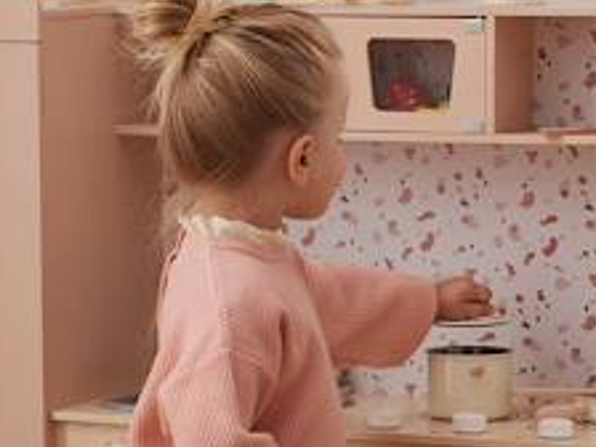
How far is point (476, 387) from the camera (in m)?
3.621
